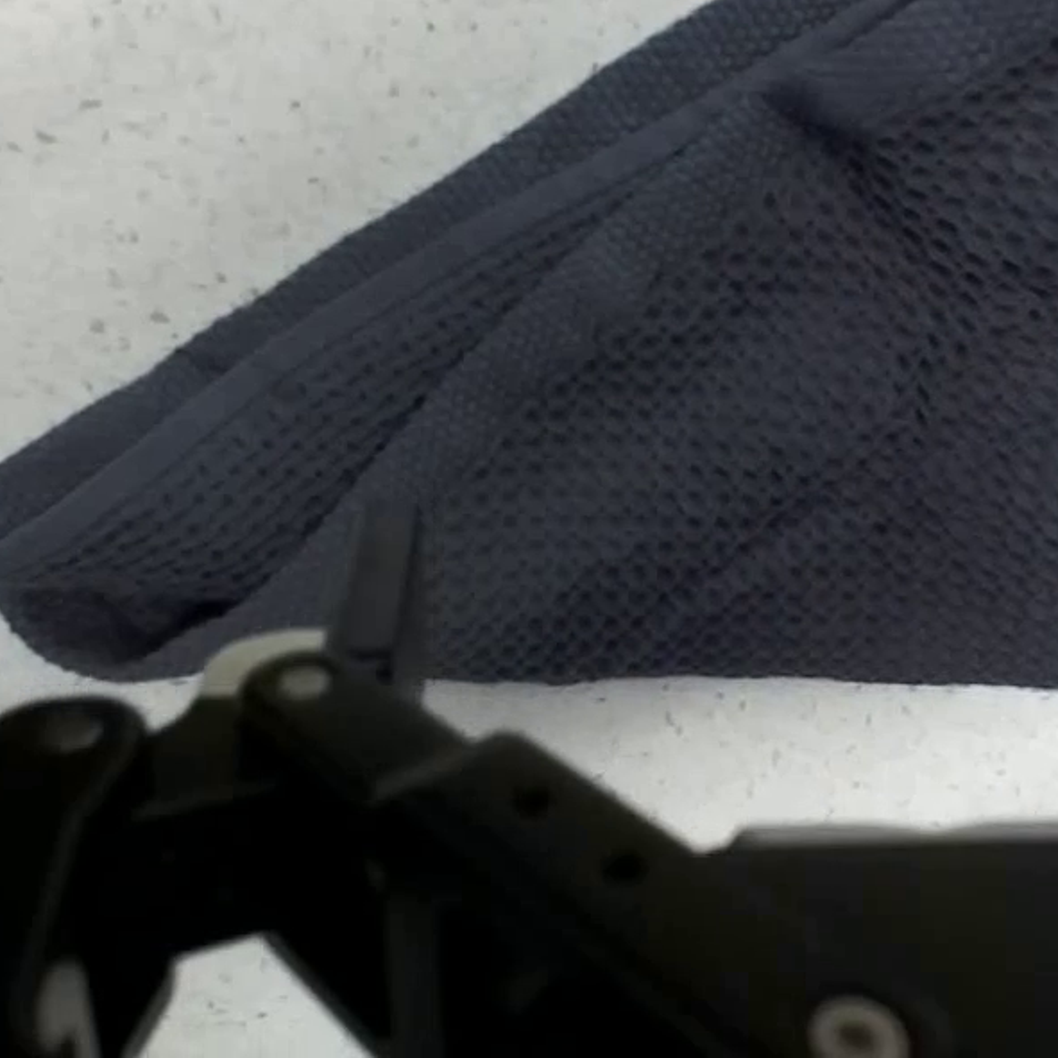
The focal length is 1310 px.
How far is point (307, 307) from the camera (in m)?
0.262
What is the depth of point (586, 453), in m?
0.281
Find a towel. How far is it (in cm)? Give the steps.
Position in the image: (734, 450)
Edges: (571, 91), (947, 684)
Size in pixels = √((947 − 571)² + (684 − 91)²) = 702 px
Physical size ≈ 15.6 cm
Depth = focal length × physical size ÷ size in pixels = 1310 × 15.6 ÷ 702 = 29.1 cm
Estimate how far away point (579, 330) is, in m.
0.266
